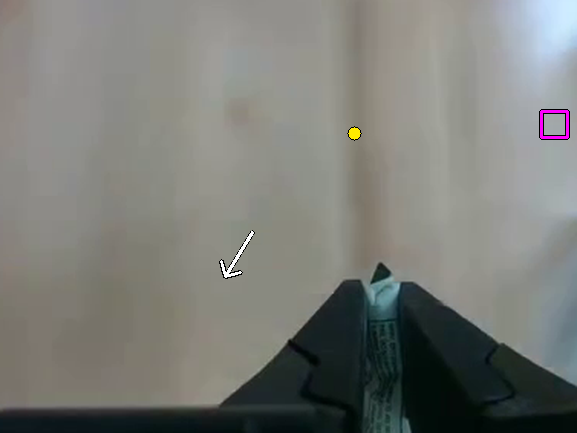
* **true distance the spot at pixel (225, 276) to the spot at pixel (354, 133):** 2.3 inches
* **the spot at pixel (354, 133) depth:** 6.2 inches
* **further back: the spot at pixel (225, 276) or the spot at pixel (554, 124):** the spot at pixel (554, 124)
